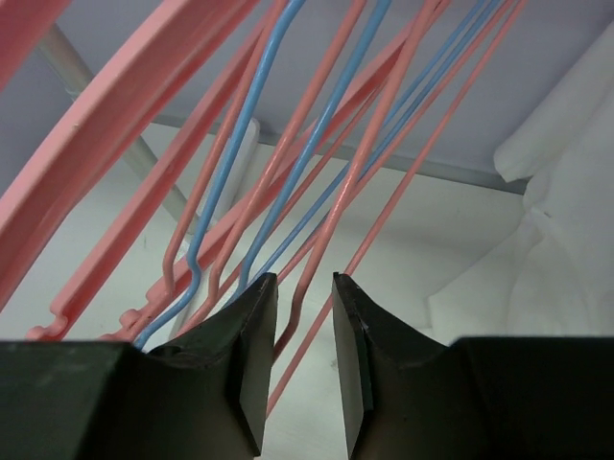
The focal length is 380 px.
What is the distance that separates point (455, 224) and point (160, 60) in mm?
415

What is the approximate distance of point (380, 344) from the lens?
0.257 ft

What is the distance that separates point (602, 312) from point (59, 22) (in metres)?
0.719

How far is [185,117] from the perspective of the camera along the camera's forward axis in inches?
23.43

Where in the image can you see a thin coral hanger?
(328, 229)

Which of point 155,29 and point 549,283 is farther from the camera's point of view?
point 549,283

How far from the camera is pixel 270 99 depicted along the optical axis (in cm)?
50.4

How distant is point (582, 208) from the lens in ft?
1.180

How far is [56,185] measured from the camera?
0.099 metres

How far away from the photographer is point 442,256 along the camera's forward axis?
0.437m

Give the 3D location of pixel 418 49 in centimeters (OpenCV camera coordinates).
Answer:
(11.4, -17.7, 37.0)

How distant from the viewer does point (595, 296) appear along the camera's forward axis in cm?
36.4

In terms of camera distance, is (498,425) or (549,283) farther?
(549,283)

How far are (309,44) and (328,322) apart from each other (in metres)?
0.303

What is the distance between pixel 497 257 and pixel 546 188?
0.089 meters

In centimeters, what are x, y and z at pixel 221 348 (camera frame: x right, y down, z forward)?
(-1.7, 2.5, 7.7)

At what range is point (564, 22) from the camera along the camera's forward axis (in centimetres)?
30.4

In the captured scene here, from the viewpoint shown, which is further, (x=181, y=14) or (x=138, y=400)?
(x=181, y=14)
